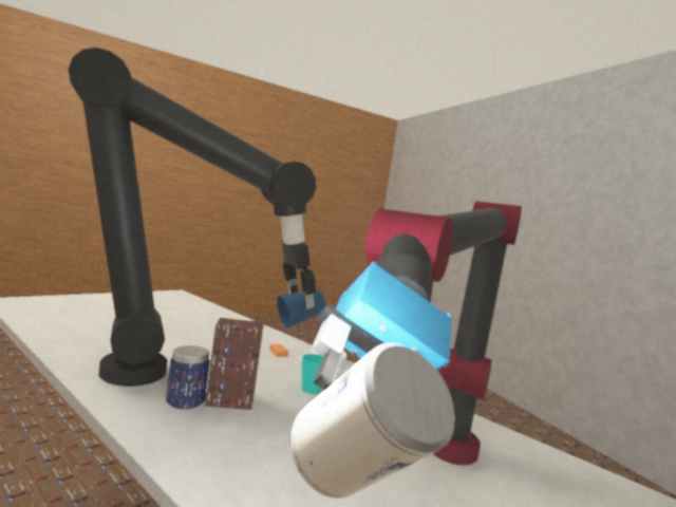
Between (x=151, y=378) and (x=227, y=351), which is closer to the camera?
(x=227, y=351)

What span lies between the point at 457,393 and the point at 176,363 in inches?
21.35

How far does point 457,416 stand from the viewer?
777mm

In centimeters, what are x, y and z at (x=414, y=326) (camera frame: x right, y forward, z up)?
(6.6, 35.8, -6.3)

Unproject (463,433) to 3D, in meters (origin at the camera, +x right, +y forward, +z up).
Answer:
(0.236, 0.780, -0.339)

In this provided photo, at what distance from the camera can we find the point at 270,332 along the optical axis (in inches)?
55.68

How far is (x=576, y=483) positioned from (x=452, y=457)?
23.4 cm

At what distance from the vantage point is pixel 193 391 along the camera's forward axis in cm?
81.6

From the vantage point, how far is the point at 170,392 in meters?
0.81

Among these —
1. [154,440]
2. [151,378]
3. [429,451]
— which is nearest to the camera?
[429,451]

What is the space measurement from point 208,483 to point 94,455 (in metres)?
1.64

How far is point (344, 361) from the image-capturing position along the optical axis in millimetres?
1206

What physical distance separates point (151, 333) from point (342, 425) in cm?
74.4

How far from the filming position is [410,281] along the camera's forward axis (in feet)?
1.29

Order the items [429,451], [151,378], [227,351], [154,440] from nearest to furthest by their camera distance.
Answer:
1. [429,451]
2. [154,440]
3. [227,351]
4. [151,378]

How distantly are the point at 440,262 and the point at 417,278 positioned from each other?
91mm

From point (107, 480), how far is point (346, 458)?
6.307 feet

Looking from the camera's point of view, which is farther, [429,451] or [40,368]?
[40,368]

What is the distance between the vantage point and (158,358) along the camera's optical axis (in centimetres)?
96.0

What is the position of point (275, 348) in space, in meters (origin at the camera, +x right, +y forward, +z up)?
(-0.183, 1.204, -0.275)

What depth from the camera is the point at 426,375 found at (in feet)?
0.94

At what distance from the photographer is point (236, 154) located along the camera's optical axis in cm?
91.5
